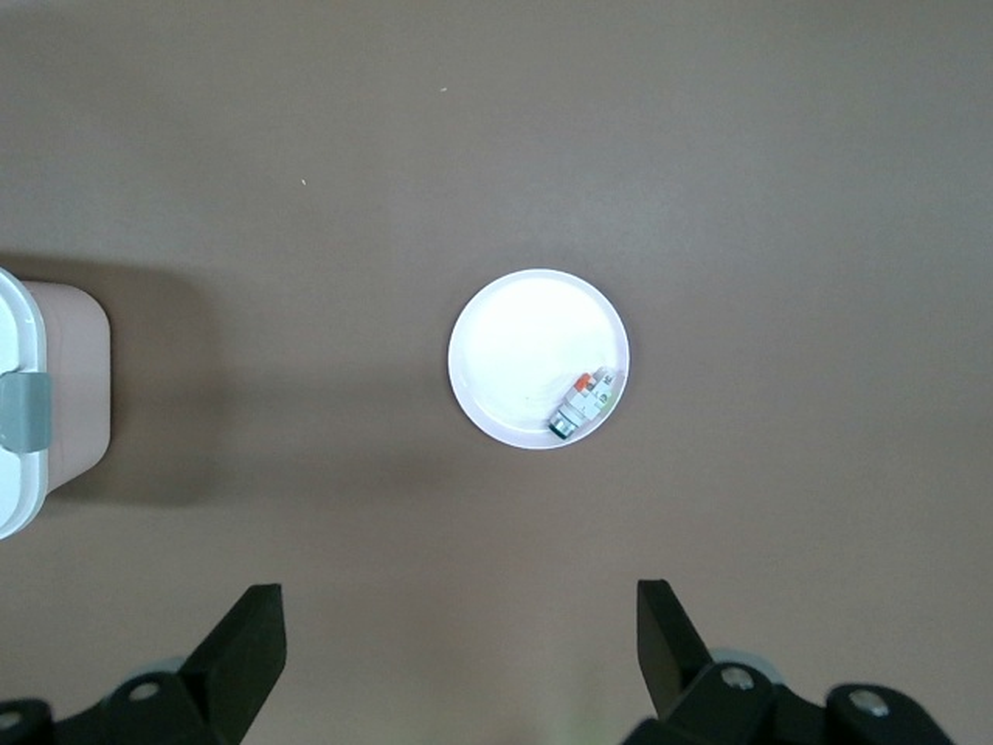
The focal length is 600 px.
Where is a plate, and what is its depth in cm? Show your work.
Pixel: (539, 326)
Edge pixels: (475, 295), (602, 422)
Span in pixels = √((602 - 475)² + (422 - 295)²) = 180 px
Physical span ≈ 18.4 cm
Depth = focal length · physical span / span in pixels = 600 · 18.4 / 180 = 61.3 cm
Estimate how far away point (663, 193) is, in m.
0.608
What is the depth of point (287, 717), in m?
0.681
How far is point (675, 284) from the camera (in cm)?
62.0
